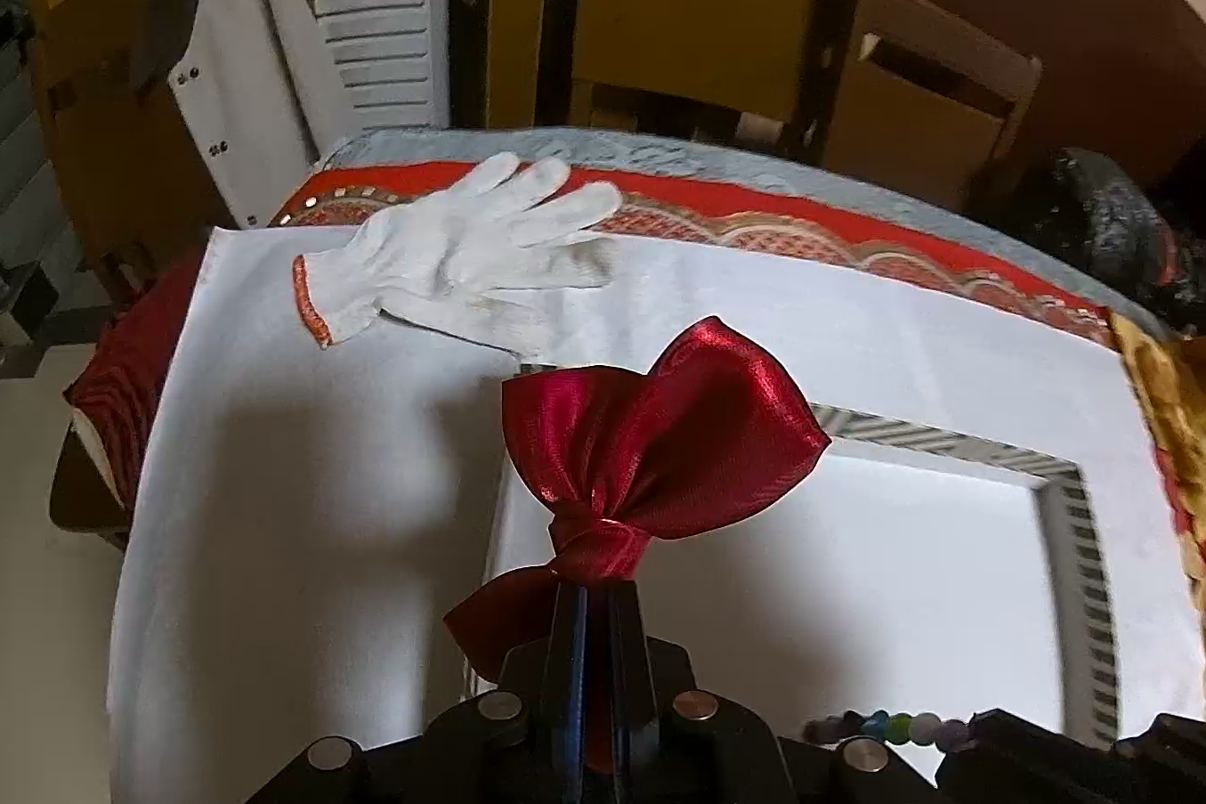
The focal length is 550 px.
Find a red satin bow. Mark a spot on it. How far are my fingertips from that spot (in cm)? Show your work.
Where the fingertips would meet: at (599, 600), depth ≈ 13.1 cm
Red satin bow: at (685, 448), depth ≈ 12.3 cm
Forward = object depth - fingertip depth = 12.3 - 13.1 = -0.8 cm
Right of the fingertips ≈ 2.0 cm
Down from the fingertips ≈ -3.7 cm
Distance = sqrt(forward^2 + right^2 + down^2) = sqrt((-0.8)^2 + 2.0^2 + (-3.7)^2) = 4.3 cm
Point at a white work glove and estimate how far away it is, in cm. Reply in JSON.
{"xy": [428, 263], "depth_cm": 26.7}
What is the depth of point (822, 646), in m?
0.211
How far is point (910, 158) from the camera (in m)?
0.662
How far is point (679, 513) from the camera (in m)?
0.122
